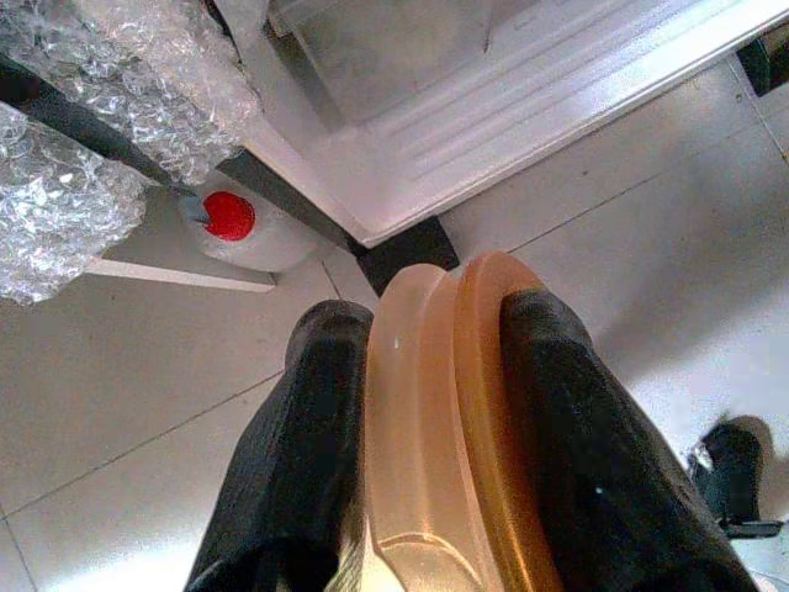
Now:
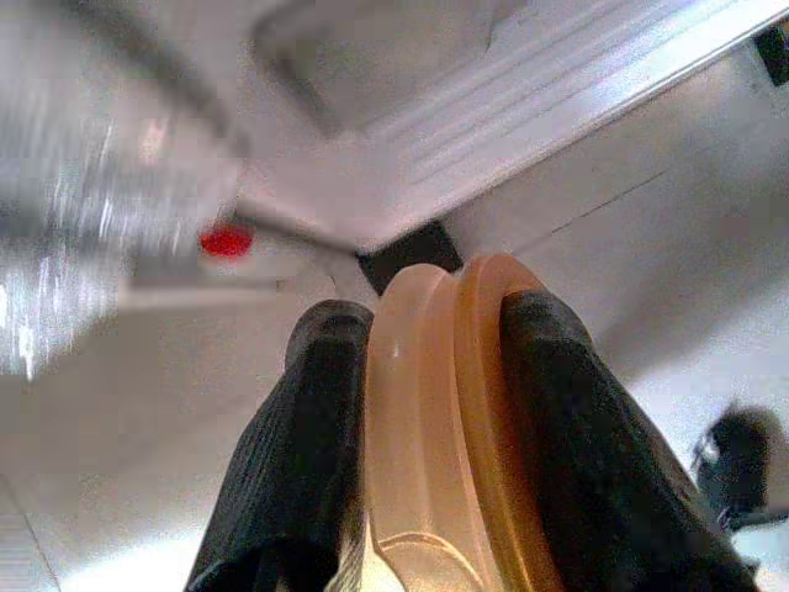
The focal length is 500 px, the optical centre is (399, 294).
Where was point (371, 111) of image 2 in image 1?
[373, 107]
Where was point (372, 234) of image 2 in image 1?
[370, 231]
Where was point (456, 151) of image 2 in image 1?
[455, 147]
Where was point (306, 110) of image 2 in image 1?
[310, 99]
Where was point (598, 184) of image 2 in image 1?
[593, 187]
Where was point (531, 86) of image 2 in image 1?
[529, 87]
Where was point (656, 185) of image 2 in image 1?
[650, 189]
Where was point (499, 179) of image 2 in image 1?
[497, 177]
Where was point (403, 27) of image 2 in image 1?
[406, 20]
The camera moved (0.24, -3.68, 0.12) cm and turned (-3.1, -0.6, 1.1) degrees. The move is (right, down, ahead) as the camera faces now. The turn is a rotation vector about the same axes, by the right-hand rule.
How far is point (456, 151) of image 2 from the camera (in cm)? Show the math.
In image 1: (455, 147)
Lens distortion: small
With the camera's turn undone = (455, 147) rotated by (3.1, 0.6, -1.1) degrees = (458, 116)
Shift in y = 116 - 151 = -35 px
Pixels from centre = 116 - 294 = -178 px
Depth = (focal length * move down - pixels from centre * move ahead) / shift = (500 * (-3.68) - (-178) * 0.12) / (-35) = (-1840 - (-21.36)) / (-35) = -1818.64 / (-35) = 52.0 cm
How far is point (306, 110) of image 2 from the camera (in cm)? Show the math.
In image 1: (310, 99)
Lens distortion: small
With the camera's turn undone = (310, 99) rotated by (3.1, 0.6, -1.1) degrees = (309, 69)
Shift in y = 69 - 110 = -41 px
Pixels from centre = 69 - 294 = -225 px
Depth = (focal length * move down - pixels from centre * move ahead) / shift = (500 * (-3.68) - (-225) * 0.12) / (-41) = (-1840 - (-27)) / (-41) = -1813 / (-41) = 44.2 cm
